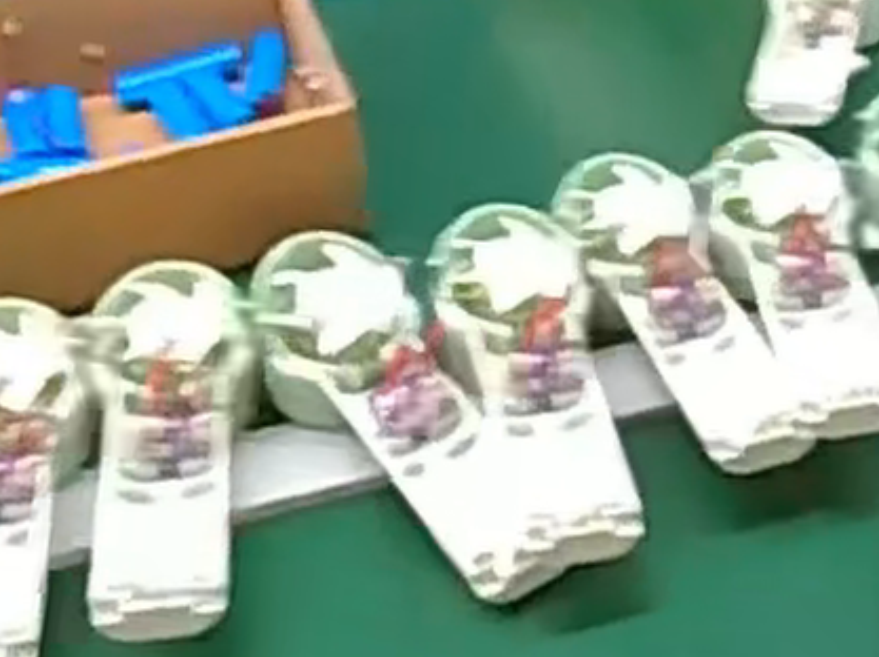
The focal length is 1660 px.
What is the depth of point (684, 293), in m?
0.667
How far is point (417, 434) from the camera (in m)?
0.624
